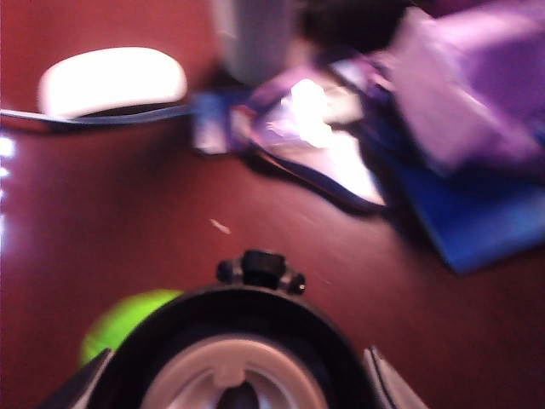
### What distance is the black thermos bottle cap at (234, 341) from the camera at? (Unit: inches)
~3.4 in

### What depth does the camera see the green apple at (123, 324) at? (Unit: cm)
~19.1 cm

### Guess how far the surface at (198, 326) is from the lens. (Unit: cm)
~9.0 cm

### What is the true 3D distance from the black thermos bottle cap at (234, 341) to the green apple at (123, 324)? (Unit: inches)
~5.0 in

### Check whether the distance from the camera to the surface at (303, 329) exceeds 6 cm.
Yep

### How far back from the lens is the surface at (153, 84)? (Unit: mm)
~330 mm

